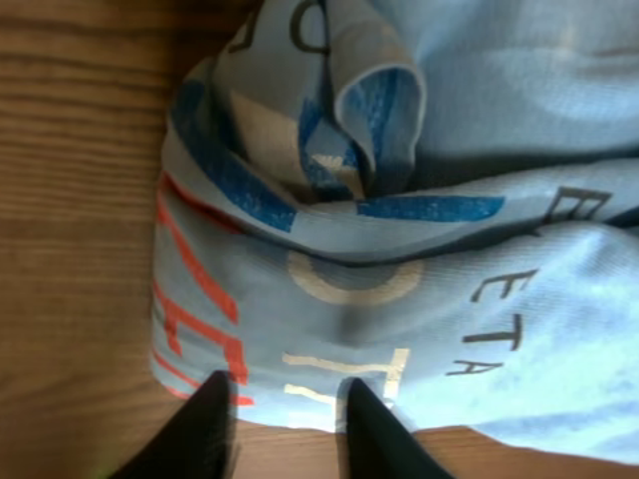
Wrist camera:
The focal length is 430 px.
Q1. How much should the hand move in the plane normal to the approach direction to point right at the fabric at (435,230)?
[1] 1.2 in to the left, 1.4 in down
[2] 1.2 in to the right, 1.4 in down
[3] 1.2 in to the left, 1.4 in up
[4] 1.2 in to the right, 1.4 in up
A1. [4]

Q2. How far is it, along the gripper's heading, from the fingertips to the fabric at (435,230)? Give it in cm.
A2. 1.1 cm

